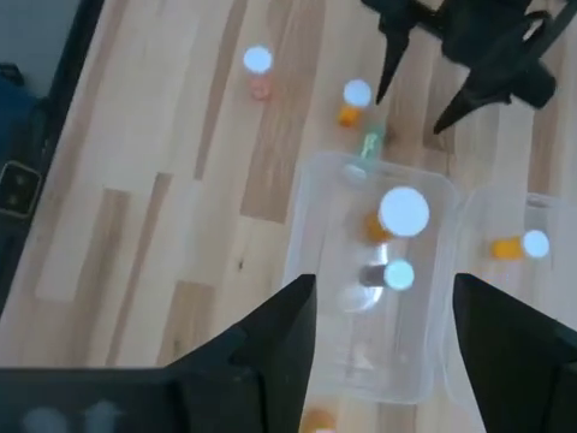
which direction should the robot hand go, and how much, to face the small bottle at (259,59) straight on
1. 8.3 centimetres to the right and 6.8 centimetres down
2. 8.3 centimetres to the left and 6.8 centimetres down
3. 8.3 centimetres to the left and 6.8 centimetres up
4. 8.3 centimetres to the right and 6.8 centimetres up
3
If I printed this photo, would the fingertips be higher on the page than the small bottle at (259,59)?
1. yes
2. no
2
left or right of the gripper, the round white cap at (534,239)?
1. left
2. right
2
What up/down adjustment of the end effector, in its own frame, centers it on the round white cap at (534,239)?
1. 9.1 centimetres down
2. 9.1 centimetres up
1
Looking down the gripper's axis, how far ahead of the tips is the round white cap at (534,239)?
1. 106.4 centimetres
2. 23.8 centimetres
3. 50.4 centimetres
2
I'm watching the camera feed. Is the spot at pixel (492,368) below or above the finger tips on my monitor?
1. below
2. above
1
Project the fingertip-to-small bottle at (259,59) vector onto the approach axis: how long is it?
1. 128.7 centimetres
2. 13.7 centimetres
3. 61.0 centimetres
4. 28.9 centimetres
4
